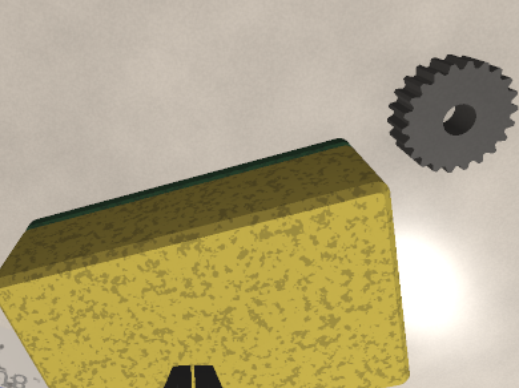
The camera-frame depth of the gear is 13.2 cm.
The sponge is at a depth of 12.3 cm.
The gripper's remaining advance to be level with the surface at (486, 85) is 3.9 cm.
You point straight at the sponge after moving 0.6 cm to the right and 1.5 cm up.
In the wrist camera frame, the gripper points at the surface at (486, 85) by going up.
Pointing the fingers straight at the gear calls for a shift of 7.6 cm to the right and 5.2 cm up.
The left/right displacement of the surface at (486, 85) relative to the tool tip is 7.7 cm to the right.
